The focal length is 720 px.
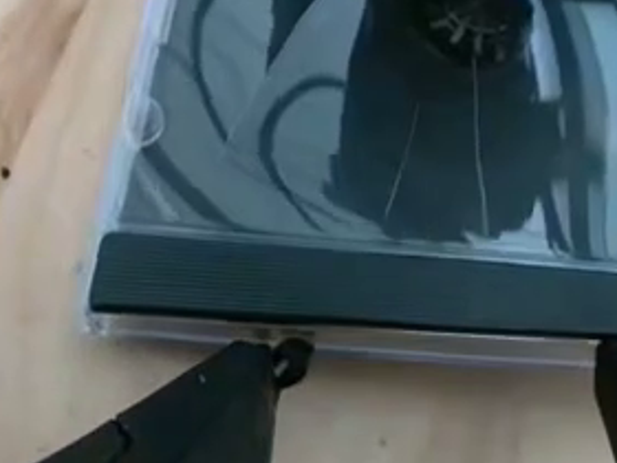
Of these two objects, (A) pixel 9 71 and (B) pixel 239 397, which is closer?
(B) pixel 239 397

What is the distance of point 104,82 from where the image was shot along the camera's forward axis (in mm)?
142

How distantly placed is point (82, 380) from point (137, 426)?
4.5 centimetres

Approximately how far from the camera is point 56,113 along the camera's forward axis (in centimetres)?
13.6

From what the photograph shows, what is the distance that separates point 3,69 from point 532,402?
117 millimetres

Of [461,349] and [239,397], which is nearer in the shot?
[239,397]

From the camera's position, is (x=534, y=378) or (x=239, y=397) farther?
(x=534, y=378)

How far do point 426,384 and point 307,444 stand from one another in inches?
1.01

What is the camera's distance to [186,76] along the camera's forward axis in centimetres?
14.4

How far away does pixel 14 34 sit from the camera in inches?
5.56

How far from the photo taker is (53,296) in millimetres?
120

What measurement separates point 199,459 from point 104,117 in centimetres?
8.4

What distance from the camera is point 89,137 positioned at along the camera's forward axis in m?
0.135

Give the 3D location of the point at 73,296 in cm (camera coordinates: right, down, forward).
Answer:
(-3.8, 1.1, 12.1)

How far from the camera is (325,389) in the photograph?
0.411 ft

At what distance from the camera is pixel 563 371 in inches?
5.51

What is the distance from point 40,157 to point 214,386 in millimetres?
66

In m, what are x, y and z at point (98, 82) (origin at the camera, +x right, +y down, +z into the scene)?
(-0.040, -0.029, 0.142)

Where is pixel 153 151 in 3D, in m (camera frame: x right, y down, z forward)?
(-0.028, -0.015, 0.135)

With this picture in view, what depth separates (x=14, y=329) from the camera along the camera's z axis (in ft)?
0.379

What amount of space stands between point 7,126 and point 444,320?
8.4 centimetres
